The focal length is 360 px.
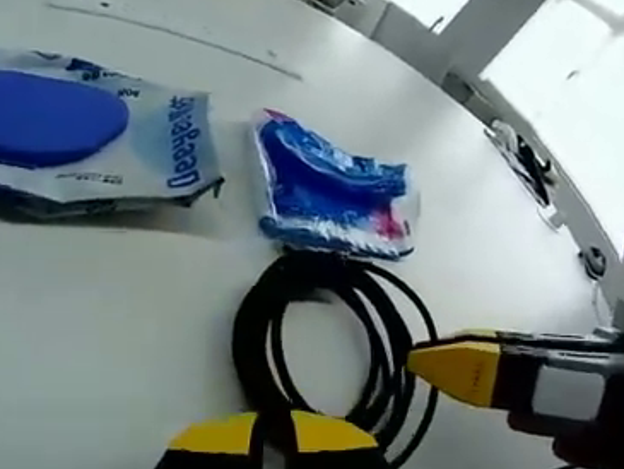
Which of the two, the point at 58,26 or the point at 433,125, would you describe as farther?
the point at 433,125

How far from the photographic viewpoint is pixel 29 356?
0.298 feet

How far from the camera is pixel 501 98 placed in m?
2.217

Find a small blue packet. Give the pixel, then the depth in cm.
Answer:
(335, 187), 24.2 cm

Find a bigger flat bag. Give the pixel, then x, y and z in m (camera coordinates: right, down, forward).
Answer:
[33,130], at (-0.132, -0.053, 0.131)

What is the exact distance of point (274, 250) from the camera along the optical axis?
0.637 ft

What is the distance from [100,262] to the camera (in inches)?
5.11

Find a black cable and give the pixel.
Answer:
[335, 344]

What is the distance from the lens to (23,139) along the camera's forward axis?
12.4 centimetres

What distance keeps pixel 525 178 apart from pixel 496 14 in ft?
6.623

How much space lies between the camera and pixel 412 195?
0.979ft

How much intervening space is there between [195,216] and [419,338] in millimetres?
158

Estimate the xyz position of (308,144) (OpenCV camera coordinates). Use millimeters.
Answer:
(-2, -61, 240)

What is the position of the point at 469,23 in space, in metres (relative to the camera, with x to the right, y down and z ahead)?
(1.365, -1.778, 2.458)

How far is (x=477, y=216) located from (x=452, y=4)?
10.573 feet

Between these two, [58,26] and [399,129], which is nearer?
[58,26]

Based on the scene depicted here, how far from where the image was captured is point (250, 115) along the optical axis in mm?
271

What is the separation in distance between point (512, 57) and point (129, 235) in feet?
9.486

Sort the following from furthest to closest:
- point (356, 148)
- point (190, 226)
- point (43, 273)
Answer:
point (356, 148), point (190, 226), point (43, 273)

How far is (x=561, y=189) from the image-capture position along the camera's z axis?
1.816 metres
